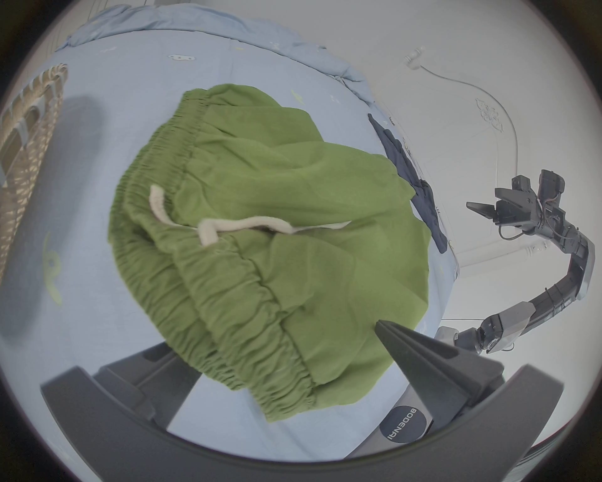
Prompt: Looking at this photo, would you say pixel column 379, row 135 is nearer to the camera than pixel column 234, row 96?
Response: no

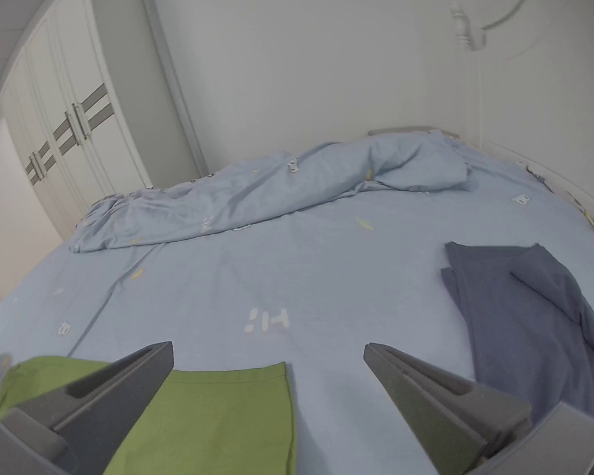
Prompt: Looking at this photo, would you say pixel column 319, row 412 is nearer to the camera than pixel column 178, row 174?
Response: yes

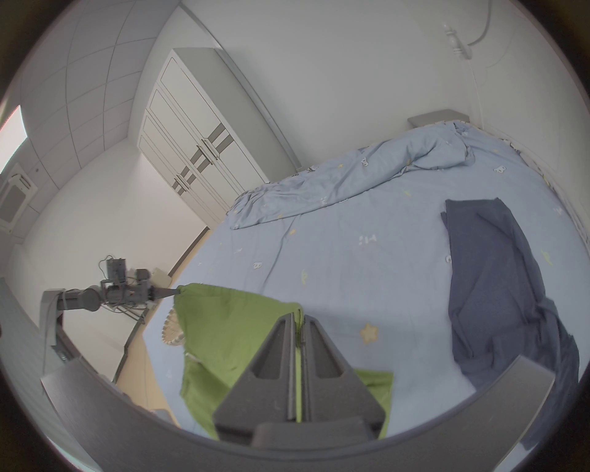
Prompt: Looking at this photo, would you say pixel column 426, row 246 is nearer to the camera than pixel column 267, row 113?
Response: yes

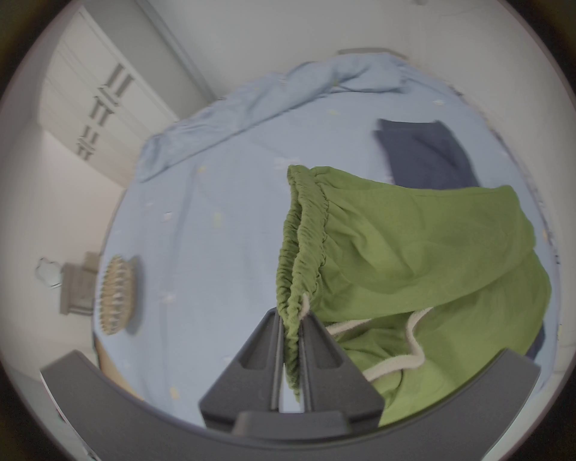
Prompt: Looking at this photo, would you say pixel column 161, row 279 is nearer to the camera than pixel column 238, row 126?
Response: yes

